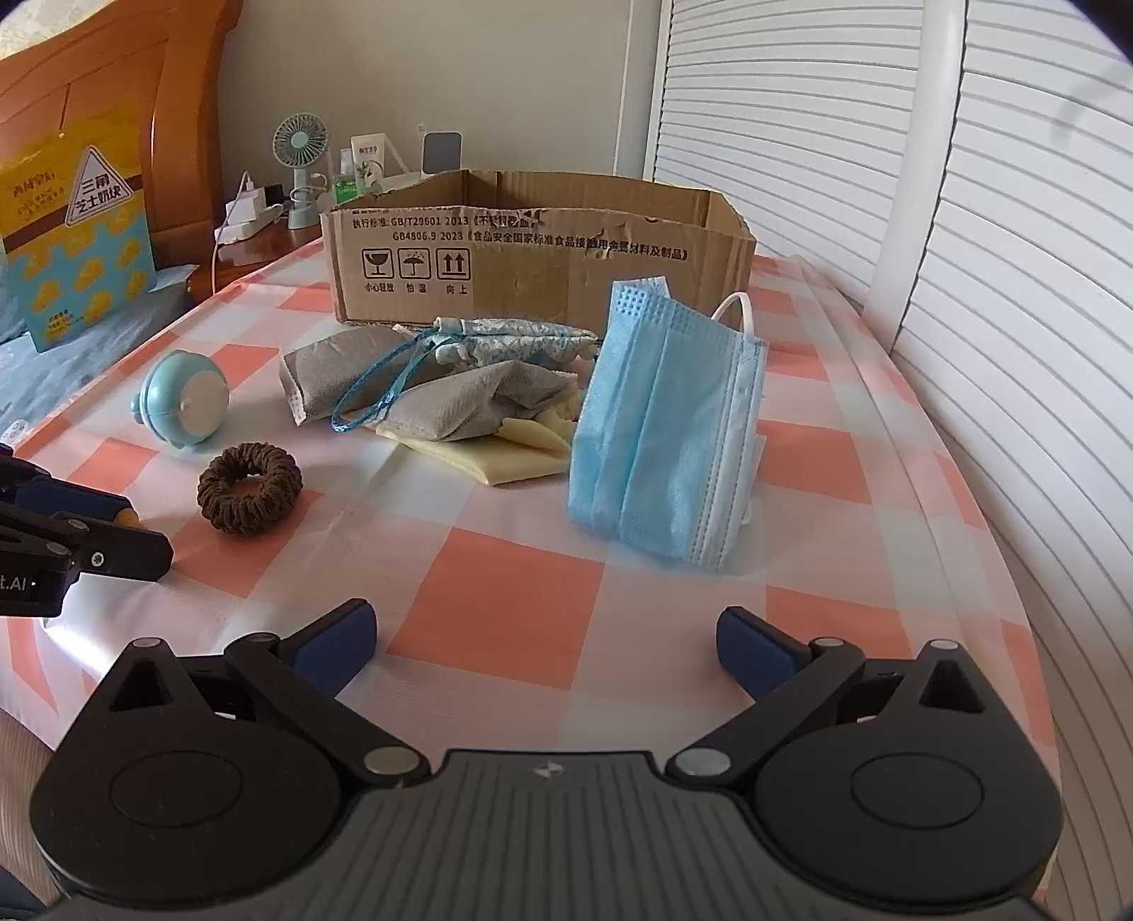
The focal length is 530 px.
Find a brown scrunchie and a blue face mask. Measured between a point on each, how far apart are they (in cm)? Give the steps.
Brown scrunchie: pixel (253, 513), depth ≈ 16.9 cm
Blue face mask: pixel (663, 455), depth ≈ 17.7 cm
Gap in the image plane ≈ 14.7 cm
Depth gap = 17.7 − 16.9 = 0.8 cm
Total distance = √(gap in the image plane² + depth gap²) = √(14.7² + 0.8²) = 14.7 cm
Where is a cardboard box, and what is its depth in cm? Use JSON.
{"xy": [469, 241], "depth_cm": 26.9}
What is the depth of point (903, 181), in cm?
32.7
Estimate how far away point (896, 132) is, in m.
0.35
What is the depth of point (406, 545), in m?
0.18
